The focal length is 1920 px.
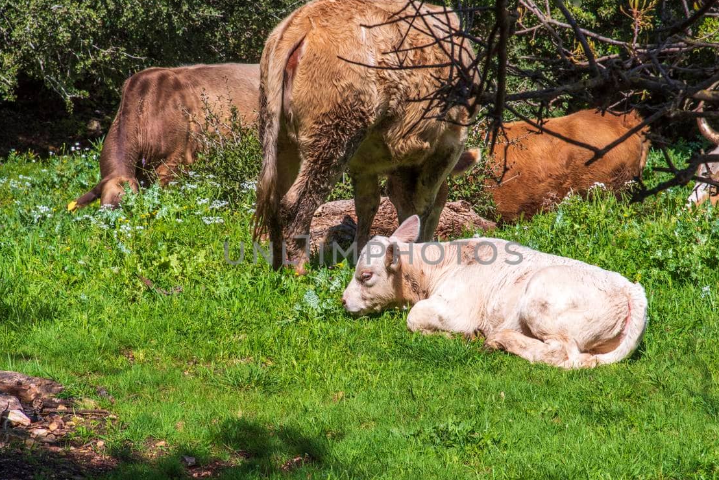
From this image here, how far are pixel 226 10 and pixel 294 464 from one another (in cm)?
2366

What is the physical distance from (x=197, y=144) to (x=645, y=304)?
1358cm

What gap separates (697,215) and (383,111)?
13.6 feet

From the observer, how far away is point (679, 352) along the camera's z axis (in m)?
13.8

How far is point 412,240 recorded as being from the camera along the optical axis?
1577cm

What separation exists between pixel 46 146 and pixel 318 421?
25399 mm

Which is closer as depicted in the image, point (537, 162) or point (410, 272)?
point (410, 272)

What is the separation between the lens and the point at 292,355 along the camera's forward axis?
45.6 ft

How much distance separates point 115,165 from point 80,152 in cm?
1009

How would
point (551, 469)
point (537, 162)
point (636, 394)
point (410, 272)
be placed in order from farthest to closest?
1. point (537, 162)
2. point (410, 272)
3. point (636, 394)
4. point (551, 469)

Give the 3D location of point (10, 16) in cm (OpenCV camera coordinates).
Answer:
(-547, -350, 3007)

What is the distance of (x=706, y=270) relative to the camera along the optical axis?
16824 mm

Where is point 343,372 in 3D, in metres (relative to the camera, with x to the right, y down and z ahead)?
(-0.11, 0.92, 13.41)

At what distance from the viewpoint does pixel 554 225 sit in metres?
20.0

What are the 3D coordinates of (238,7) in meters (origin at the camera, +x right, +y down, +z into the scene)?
(-2.12, -4.08, 33.63)

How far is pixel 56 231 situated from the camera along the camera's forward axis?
63.2 feet

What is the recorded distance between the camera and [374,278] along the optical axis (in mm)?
15178

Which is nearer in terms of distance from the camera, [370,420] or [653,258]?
[370,420]

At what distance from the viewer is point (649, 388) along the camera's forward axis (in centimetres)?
1265

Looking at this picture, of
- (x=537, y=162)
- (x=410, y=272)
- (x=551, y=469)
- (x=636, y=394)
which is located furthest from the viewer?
(x=537, y=162)

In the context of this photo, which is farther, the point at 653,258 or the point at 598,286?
the point at 653,258

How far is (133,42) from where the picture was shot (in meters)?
33.4

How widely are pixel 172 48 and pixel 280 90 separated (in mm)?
17519
